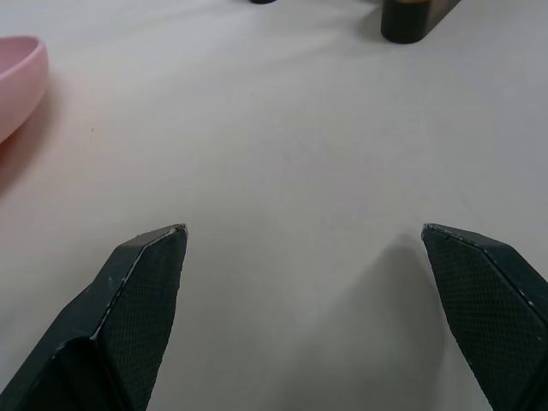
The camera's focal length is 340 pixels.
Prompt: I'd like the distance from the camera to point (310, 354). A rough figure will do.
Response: 0.09 m

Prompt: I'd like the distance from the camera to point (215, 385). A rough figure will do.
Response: 0.08 m

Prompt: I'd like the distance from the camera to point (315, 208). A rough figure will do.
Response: 0.12 m

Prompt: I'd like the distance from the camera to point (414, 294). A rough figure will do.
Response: 0.10 m

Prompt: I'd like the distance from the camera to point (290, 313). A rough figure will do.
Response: 0.09 m

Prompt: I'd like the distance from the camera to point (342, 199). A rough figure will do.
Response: 0.12 m

